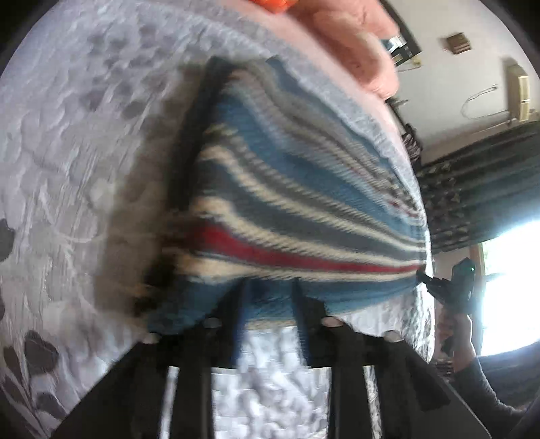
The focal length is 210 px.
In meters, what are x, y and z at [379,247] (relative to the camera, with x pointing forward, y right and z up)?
(0.213, 0.126, -0.020)

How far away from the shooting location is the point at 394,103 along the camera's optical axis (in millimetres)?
1408

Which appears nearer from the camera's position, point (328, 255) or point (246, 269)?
point (246, 269)

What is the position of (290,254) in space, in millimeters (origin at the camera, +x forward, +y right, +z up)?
(128, 13, -15)

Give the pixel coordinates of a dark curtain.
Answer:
(479, 189)

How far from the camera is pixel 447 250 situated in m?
1.71

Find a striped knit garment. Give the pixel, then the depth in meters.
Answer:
(287, 189), 0.135 meters

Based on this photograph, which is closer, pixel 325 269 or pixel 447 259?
pixel 325 269

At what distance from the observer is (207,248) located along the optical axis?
3.43 inches

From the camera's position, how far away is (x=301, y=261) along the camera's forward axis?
0.438 ft

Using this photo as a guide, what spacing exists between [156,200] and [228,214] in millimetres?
42

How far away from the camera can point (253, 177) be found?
0.12 meters

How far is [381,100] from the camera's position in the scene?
2.627 ft

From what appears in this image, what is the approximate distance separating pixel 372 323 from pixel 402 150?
78.1 cm

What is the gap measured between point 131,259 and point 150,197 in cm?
3.5

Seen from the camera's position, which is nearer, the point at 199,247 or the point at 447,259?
the point at 199,247

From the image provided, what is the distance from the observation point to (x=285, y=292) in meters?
0.12

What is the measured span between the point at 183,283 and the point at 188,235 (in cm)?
2.2

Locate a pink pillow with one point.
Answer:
[354,44]

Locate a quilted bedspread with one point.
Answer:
[68, 169]

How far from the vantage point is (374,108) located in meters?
0.57
